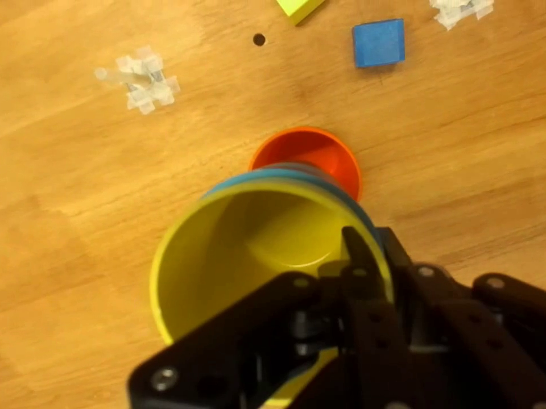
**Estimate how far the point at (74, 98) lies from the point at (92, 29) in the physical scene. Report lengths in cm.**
6.0 centimeters

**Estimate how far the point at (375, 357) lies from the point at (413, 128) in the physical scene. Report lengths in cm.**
29.4 centimeters

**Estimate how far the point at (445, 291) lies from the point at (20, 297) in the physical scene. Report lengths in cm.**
45.3 centimeters

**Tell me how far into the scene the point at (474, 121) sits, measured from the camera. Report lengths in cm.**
33.6 centimeters

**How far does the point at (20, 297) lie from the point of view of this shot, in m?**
0.440 meters

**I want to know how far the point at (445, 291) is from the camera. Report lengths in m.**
0.115 meters

